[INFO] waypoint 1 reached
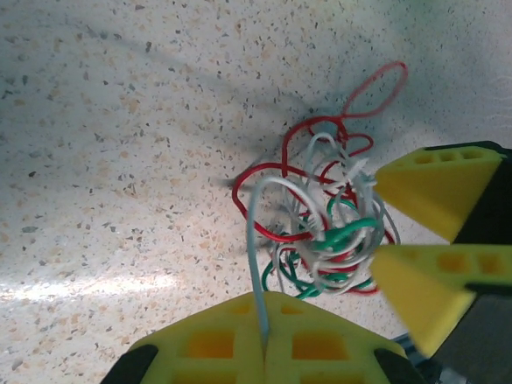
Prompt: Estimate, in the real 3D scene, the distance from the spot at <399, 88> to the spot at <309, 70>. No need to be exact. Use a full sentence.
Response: Going straight from the spot at <399, 88> to the spot at <309, 70> covers 11cm.

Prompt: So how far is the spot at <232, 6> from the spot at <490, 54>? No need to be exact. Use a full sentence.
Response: The spot at <232, 6> and the spot at <490, 54> sit about 37cm from each other.

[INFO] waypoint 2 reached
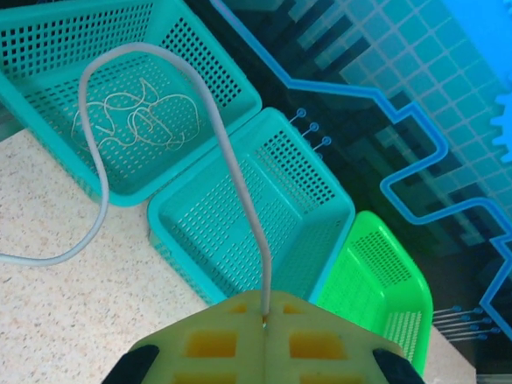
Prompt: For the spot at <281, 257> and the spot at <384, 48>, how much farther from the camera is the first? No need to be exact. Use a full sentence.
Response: The spot at <281, 257> is farther from the camera than the spot at <384, 48> by 11cm.

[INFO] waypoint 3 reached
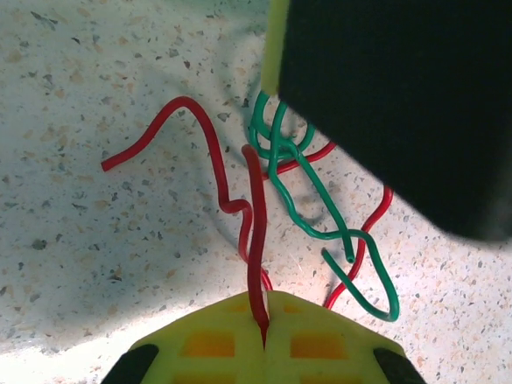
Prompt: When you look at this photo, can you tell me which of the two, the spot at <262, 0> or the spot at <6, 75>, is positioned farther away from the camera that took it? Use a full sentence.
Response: Checking the spot at <262, 0> against the spot at <6, 75>, the farther from the camera turns out to be the spot at <262, 0>.

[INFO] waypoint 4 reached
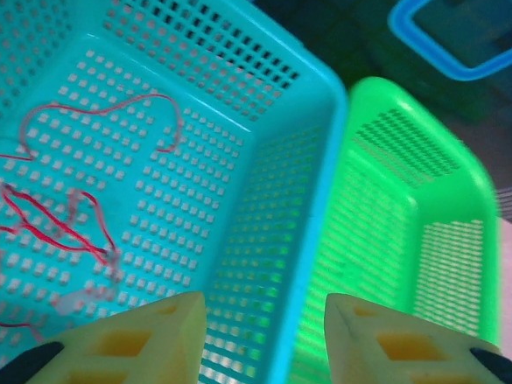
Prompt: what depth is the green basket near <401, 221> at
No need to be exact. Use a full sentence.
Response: In this image, the depth of the green basket near <401, 221> is roughly 47cm.

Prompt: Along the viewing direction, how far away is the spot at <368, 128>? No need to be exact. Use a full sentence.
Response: The depth of the spot at <368, 128> is 40cm.

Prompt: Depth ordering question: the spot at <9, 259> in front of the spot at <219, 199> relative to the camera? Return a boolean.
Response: true

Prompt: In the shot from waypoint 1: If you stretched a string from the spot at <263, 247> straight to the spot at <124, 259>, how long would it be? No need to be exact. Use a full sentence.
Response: The distance of the spot at <263, 247> from the spot at <124, 259> is about 8cm.

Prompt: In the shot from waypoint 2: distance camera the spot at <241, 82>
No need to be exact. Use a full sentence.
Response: The distance between the camera and the spot at <241, 82> comes out to 61cm.

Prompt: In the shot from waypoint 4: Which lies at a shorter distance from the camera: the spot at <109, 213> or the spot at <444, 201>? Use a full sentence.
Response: Between the spot at <109, 213> and the spot at <444, 201>, the one more in the foreground is the spot at <109, 213>.

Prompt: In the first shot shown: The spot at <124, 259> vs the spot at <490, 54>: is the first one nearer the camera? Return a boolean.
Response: true

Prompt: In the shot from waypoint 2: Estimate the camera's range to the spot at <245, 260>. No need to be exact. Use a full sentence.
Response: The camera is separated from the spot at <245, 260> by 58cm.

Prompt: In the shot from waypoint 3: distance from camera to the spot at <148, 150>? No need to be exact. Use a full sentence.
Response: The spot at <148, 150> lies at roughly 11cm from the camera.

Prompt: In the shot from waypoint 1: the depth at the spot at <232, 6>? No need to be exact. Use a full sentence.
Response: Looking through the camera, the spot at <232, 6> is about 16cm away.

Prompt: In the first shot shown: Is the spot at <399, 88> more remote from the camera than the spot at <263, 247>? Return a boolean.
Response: true

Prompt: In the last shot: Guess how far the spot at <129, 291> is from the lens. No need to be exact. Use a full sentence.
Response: The spot at <129, 291> sits 28cm from the camera.

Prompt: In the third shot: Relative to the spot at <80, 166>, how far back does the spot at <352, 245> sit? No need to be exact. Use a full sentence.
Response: Along the optical axis, the spot at <352, 245> is offset behind the spot at <80, 166> by 4cm.

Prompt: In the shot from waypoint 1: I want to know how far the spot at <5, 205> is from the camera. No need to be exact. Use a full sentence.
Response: The camera sees the spot at <5, 205> at a depth of 12cm.

